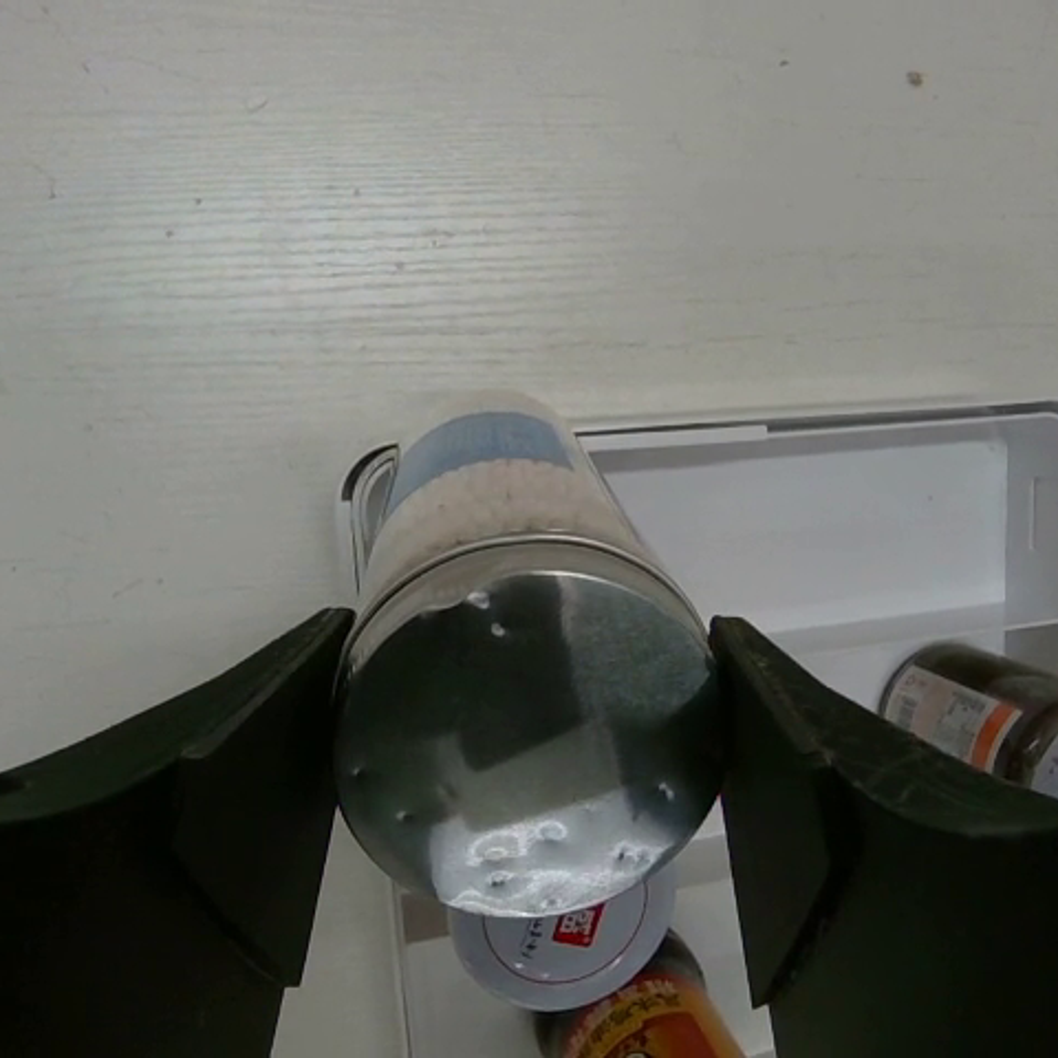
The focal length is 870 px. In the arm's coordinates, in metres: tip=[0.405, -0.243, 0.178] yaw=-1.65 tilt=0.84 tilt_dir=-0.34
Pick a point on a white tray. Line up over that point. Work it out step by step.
White tray: pixel (867, 534)
Where the gripper would land: (531, 634)
Error right in the image: about 0.172 m
Error up in the image: about 0.003 m
Image right, in the arm's axes = (cos(yaw), sin(yaw)) = (cos(-1.65), sin(-1.65)) = (-0.079, -0.997)
Image up, in the arm's axes = (-sin(yaw), cos(yaw)) = (0.997, -0.079)
Move = error right * image right + error up * image up = 0.172 * (-0.079, -0.997) + 0.003 * (0.997, -0.079) = (-0.011, -0.172) m
Target = tip + move = (0.405, -0.243) + (-0.011, -0.172) = (0.394, -0.415) m
Distance to move = sqrt((-0.011)^2 + (-0.172)^2) = 0.172 m
Lined up before moving (within 0.02 m)? 0.172 >= 0.02, so no
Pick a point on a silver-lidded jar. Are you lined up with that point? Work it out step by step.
Silver-lidded jar: pixel (527, 750)
Where the gripper would land: (531, 634)
Error right in the image: about -0.008 m
Error up in the image: about -0.010 m
Image right, in the arm's axes = (cos(yaw), sin(yaw)) = (cos(-1.65), sin(-1.65)) = (-0.079, -0.997)
Image up, in the arm's axes = (-sin(yaw), cos(yaw)) = (0.997, -0.079)
Move = error right * image right + error up * image up = -0.008 * (-0.079, -0.997) + (-0.010) * (0.997, -0.079) = (-0.009, 0.009) m
Target = tip + move = (0.405, -0.243) + (-0.009, 0.009) = (0.396, -0.234) m
Distance to move = sqrt((-0.009)^2 + 0.009^2) = 0.013 m
Lined up (within 0.02 m)? 0.013 < 0.02, so yes
